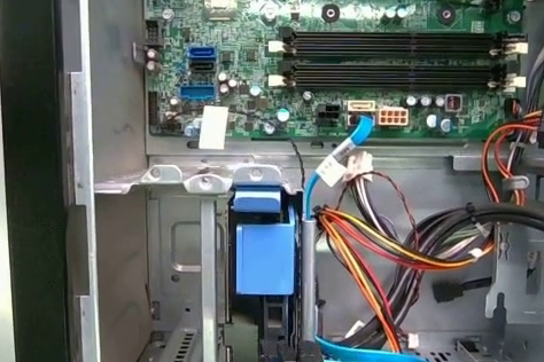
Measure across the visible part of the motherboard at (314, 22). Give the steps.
Real size: about 24.1 cm
Edges: (146, 22), (521, 22)
Apparent size = 521 - 146 = 375 px
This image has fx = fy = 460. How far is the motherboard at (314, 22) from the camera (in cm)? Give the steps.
Distance = focal length * real size / apparent size = 460 * 24.1 / 375 = 29.6 cm
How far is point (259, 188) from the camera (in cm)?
16.3
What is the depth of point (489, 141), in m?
0.285
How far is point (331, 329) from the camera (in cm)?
32.6
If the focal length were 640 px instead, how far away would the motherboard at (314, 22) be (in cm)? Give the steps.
Distance = focal length * real size / apparent size = 640 * 24.1 / 375 = 41.1 cm
